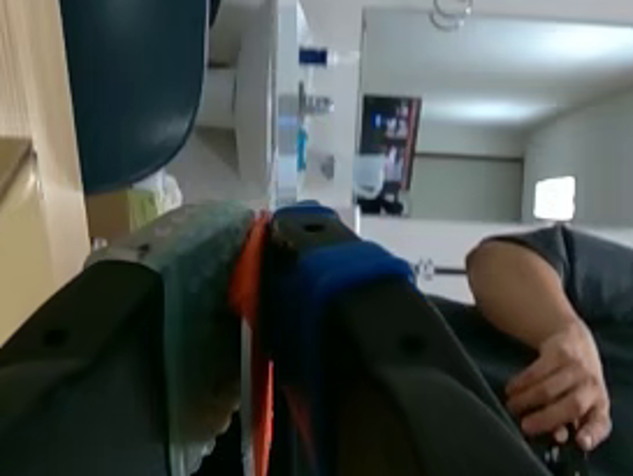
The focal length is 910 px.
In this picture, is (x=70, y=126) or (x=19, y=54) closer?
(x=19, y=54)

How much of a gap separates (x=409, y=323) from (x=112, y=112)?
545 mm

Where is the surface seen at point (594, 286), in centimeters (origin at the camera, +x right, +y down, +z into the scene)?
(32.5, 5.7, 104.9)

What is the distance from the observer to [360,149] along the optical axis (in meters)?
2.774

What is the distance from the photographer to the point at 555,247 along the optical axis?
106.1 centimetres

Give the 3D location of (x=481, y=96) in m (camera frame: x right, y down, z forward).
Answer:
(0.541, -0.465, 2.951)

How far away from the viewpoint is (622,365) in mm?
1044

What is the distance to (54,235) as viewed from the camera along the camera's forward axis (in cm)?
56.6

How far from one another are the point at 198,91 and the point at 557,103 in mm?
2461

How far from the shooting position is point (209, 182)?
2452 mm

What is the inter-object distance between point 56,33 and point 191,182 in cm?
192.7

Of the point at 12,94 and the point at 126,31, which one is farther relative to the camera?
the point at 126,31

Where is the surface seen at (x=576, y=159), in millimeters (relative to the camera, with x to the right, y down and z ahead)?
(840, -256, 2900)

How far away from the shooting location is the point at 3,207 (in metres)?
0.209

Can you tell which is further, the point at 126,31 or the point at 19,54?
the point at 126,31

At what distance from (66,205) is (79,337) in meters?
0.515

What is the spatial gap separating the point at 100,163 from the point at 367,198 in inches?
85.32

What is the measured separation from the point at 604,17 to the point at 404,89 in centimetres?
71.4

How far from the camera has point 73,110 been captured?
59.2 centimetres

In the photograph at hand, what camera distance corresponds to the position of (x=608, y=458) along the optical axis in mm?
1016

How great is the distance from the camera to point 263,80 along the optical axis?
2256 mm
